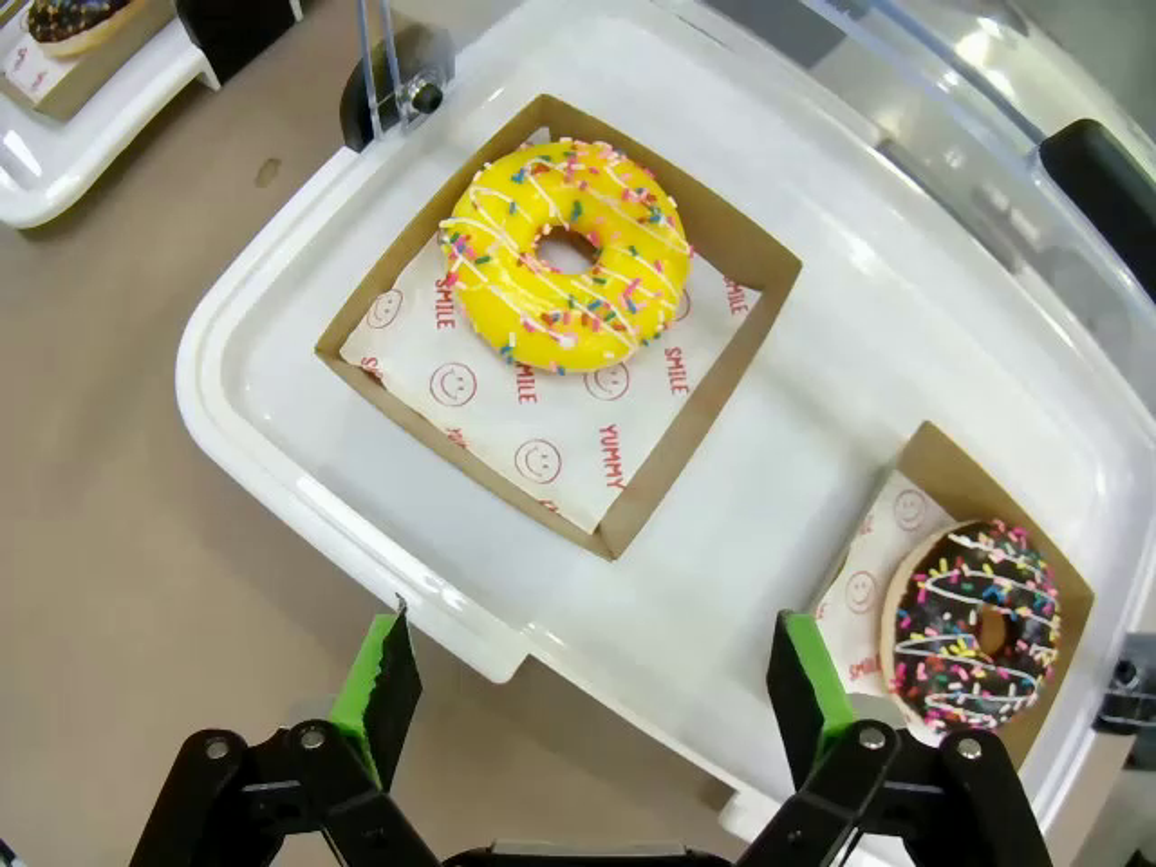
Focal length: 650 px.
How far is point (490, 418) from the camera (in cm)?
25.0
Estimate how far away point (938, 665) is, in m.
0.223
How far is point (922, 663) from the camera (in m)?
0.225
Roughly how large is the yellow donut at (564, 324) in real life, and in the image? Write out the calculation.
Actual size ≈ 9.2 cm
Edges: (481, 170), (651, 340)
Apparent size = √((651 - 481)² + (340 - 170)²) = 240 px
